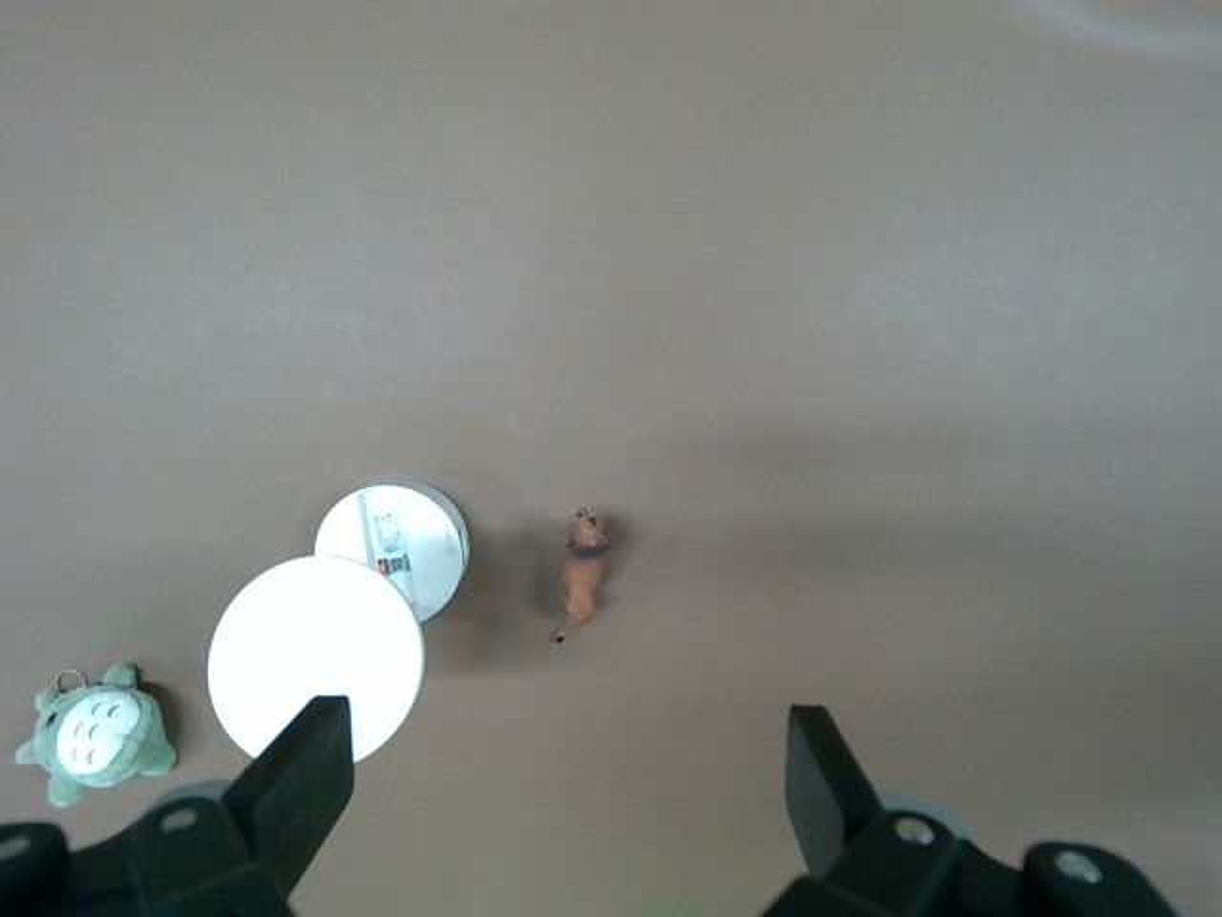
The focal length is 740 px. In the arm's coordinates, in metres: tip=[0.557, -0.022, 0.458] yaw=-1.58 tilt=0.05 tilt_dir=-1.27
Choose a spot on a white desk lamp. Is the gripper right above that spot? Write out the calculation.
White desk lamp: at (314, 648)
Where the gripper would land: (579, 510)
Offset right in the image ≈ -0.148 m
Offset up in the image ≈ -0.052 m
Image right, in the arm's axes = (cos(yaw), sin(yaw)) = (cos(-1.58), sin(-1.58)) = (-0.009, -1.000)
Image up, in the arm's axes = (-sin(yaw), cos(yaw)) = (1.000, -0.009)
Move = offset right × image right + offset up × image up = -0.148 × (-0.009, -1.000) + (-0.052) × (1.000, -0.009) = (-0.051, 0.148) m
New position = tip + move = (0.557, -0.022) + (-0.051, 0.148) = (0.506, 0.126) m
Distance to move = √((-0.051)² + 0.148²) = 0.157 m
Lined up (within 0.02 m)? 0.157 ≥ 0.02, so no
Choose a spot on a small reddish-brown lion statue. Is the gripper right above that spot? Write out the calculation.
Small reddish-brown lion statue: at (579, 568)
Where the gripper would land: (579, 510)
Offset right in the image ≈ -0.001 m
Offset up in the image ≈ -0.045 m
Image right, in the arm's axes = (cos(yaw), sin(yaw)) = (cos(-1.58), sin(-1.58)) = (-0.009, -1.000)
Image up, in the arm's axes = (-sin(yaw), cos(yaw)) = (1.000, -0.009)
Move = offset right × image right + offset up × image up = -0.001 × (-0.009, -1.000) + (-0.045) × (1.000, -0.009) = (-0.045, 0.001) m
New position = tip + move = (0.557, -0.022) + (-0.045, 0.001) = (0.512, -0.021) m
Distance to move = √((-0.045)² + 0.001²) = 0.045 m
Lined up (within 0.02 m)? 0.045 ≥ 0.02, so no
